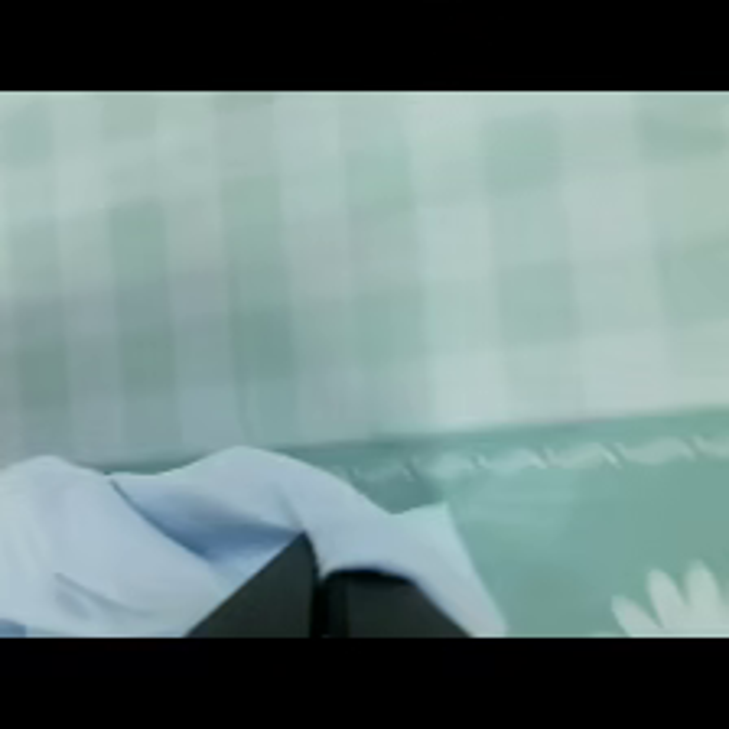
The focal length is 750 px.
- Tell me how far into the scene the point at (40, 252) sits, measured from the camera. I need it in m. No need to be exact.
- Close to 0.50m.
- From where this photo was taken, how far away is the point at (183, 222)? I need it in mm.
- It's roughly 471mm from the lens.
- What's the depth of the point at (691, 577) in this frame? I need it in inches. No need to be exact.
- It's roughly 14in from the lens.
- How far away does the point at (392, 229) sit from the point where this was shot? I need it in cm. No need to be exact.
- The point at (392, 229) sits about 43cm away.
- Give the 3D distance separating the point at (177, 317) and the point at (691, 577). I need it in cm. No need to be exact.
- Roughly 32cm in a straight line.
